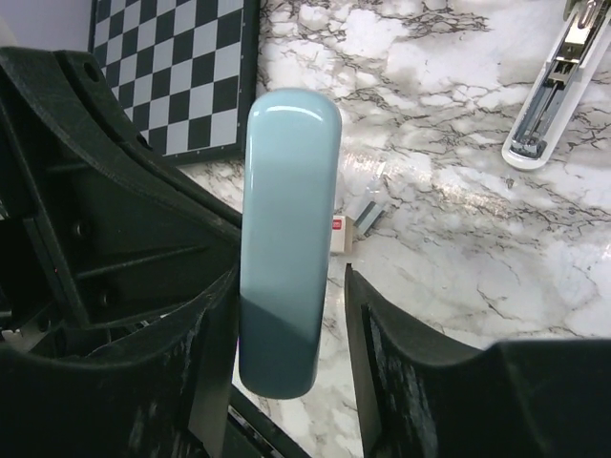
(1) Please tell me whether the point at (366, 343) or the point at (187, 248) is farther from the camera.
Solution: point at (187, 248)
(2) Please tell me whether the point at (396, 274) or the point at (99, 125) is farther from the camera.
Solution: point at (396, 274)
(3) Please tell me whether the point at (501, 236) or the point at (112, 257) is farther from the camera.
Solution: point at (501, 236)
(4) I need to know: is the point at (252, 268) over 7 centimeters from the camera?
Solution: yes
